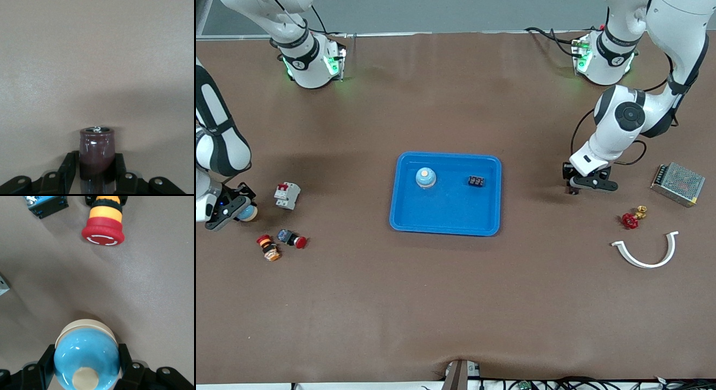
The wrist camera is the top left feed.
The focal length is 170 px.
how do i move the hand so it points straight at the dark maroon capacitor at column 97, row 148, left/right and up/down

0.4 centimetres right, then 2.9 centimetres up

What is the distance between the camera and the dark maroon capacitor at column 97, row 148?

Approximately 13.7 centimetres

